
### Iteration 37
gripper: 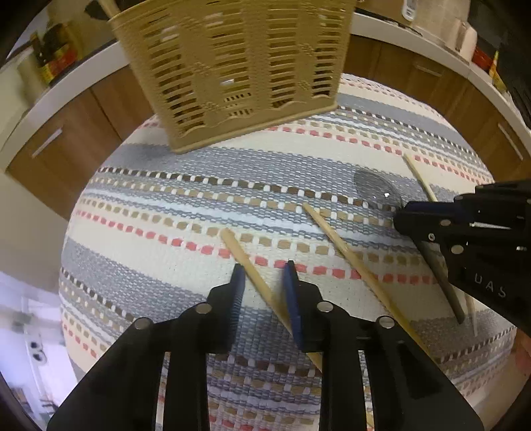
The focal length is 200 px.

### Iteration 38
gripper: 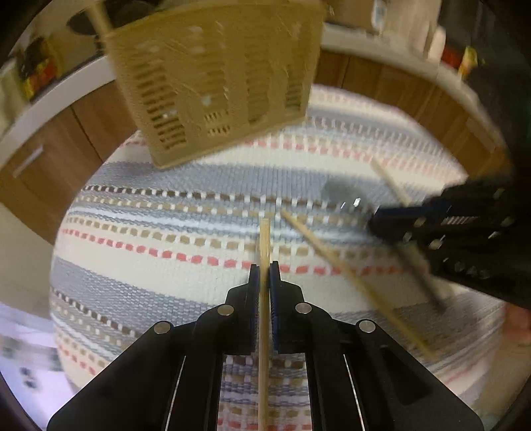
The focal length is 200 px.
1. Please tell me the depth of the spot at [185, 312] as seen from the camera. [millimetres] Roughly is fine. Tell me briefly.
125 mm, roughly.
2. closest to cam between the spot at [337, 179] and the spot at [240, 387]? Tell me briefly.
Closer: the spot at [240, 387]
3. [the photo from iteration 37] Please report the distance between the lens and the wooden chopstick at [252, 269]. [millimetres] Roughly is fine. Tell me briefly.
129 mm.
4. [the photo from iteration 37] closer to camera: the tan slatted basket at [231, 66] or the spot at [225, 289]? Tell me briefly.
That would be the spot at [225, 289].
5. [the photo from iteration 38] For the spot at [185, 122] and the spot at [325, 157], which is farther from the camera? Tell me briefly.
Farther: the spot at [325, 157]
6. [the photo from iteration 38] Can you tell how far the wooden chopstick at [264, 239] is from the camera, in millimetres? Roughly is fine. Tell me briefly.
Somewhere near 139 mm.
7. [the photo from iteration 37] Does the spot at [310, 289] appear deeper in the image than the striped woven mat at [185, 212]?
no
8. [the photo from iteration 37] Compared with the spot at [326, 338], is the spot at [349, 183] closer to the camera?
no
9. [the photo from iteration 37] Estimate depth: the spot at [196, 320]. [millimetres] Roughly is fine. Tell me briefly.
Maybe 68 mm.
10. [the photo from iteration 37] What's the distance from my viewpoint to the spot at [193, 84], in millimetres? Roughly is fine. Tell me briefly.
It's roughly 121 mm from the lens.
